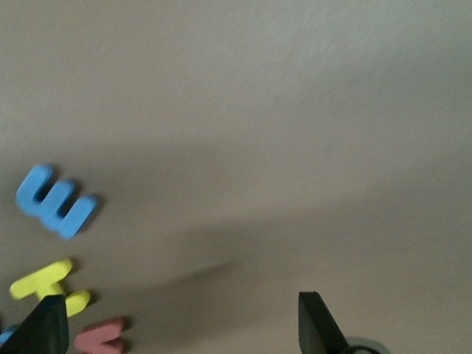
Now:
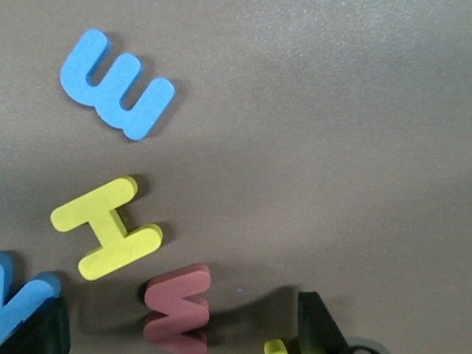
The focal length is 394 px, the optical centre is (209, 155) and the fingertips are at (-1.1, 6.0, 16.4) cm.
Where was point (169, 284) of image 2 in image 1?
[93, 333]
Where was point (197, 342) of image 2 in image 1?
out of view
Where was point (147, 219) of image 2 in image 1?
[78, 288]
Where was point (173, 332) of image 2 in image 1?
out of view
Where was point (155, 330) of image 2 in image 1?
out of view
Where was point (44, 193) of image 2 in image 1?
[6, 271]
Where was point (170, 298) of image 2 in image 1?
[93, 342]
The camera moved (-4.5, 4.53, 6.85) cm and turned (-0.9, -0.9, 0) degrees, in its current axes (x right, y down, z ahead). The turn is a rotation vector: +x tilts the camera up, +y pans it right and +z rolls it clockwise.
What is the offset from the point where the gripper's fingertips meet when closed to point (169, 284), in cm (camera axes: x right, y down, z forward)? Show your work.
Same point in image 1: (93, 333)
Lens distortion: small
With the camera's turn undone = (93, 333) rotated by (0.9, 0.9, 0) degrees = (100, 325)
Shift in x = 100 − 169 = -69 px
Pixels from centre = 100 − 209 = -109 px
Depth = (focal length × move right − pixels from centre × move ahead) ÷ shift = (394 × (-4.5) − (-109) × 6.85) ÷ (-69) = (-1773 − (-746.65)) ÷ (-69) = -1026.35 ÷ (-69) = 14.9 cm
Right of the camera = (x − centre x) × depth ÷ focal length = (169 − 209) × 14.9 ÷ 394 = -1.5 cm
Down from the camera = (y − centre y) × depth ÷ focal length = (284 − 155) × 14.9 ÷ 394 = 4.9 cm
From the fingertips = (right, down, depth) − fingertips = (-1.5, 4.9, 14.9) − (-1.1, 6.0, 16.4) = (-0.4, -1.1, -1.5) cm
Would closing now pinch that exact spot? maybe
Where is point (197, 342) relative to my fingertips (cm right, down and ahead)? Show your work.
Same point in image 1: out of view, so can't triangulate
Depth ≈ 14.7 cm
Right of the camera = (x − centre x) × depth ÷ focal length = (197 − 209) × 14.7 ÷ 394 = -0.4 cm
Down from the camera = (y − centre y) × depth ÷ focal length = (342 − 155) × 14.7 ÷ 394 = 7.0 cm
From the fingertips = (right, down, depth) − fingertips = (-0.4, 7.0, 14.7) − (-1.1, 6.0, 16.4) = (0.7, 1.0, -1.7) cm
Would closing now pinch that exact spot? yes
